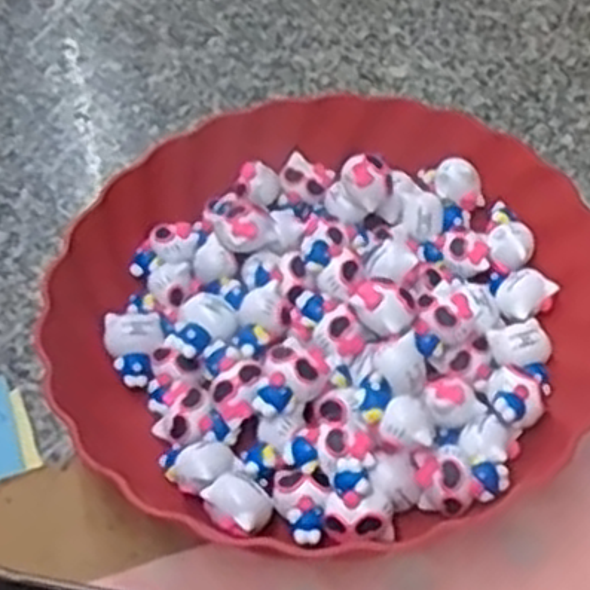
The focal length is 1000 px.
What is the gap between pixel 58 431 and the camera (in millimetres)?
455

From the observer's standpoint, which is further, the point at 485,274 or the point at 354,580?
the point at 485,274

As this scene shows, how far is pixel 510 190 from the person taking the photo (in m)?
0.488

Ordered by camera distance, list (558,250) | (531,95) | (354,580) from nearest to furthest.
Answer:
(354,580)
(558,250)
(531,95)

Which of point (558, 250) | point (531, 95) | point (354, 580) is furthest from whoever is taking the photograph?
point (531, 95)

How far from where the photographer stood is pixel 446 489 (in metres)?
0.393

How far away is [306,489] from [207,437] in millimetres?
51

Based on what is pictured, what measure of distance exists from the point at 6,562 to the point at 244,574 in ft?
0.318

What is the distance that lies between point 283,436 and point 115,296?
0.364 ft

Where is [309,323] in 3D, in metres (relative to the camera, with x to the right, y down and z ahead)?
(0.007, 0.012, 0.439)

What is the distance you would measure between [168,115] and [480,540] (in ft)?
0.994

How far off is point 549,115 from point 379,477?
263mm

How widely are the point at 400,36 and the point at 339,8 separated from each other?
4.7cm

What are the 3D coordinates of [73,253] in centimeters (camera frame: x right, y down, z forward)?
(-10.0, -1.9, 46.0)

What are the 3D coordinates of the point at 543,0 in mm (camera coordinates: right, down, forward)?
(157, -186, 619)

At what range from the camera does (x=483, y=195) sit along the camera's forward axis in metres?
0.496

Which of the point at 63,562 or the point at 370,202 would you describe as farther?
the point at 370,202

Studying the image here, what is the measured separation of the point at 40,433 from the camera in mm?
455

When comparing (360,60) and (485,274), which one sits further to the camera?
(360,60)

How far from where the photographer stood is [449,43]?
59.8 cm

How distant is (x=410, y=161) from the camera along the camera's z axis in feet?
1.660

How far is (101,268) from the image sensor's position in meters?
0.468

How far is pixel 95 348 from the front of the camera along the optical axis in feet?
1.468
